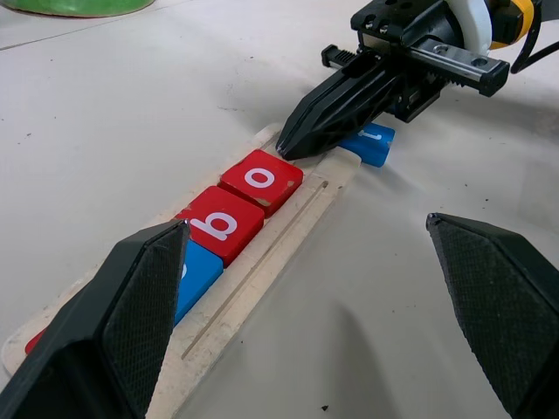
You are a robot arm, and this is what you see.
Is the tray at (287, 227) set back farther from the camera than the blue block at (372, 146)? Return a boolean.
False
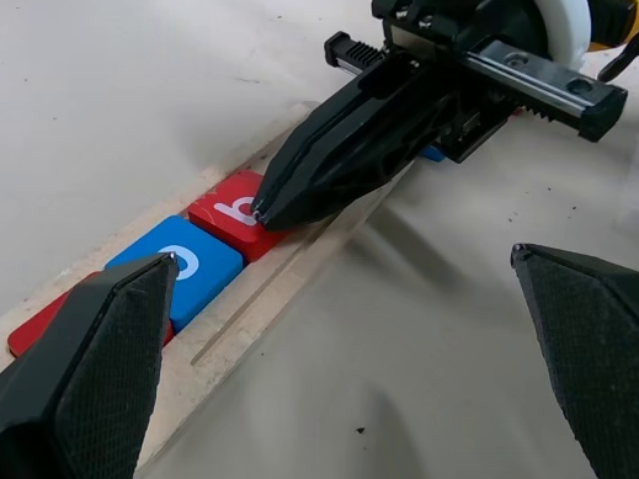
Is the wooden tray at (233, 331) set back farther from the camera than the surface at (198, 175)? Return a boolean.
False
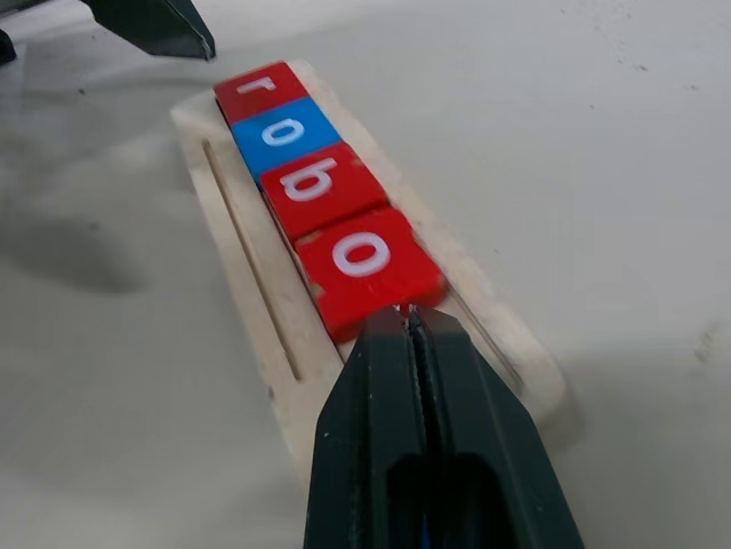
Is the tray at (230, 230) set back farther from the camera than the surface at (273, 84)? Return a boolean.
False
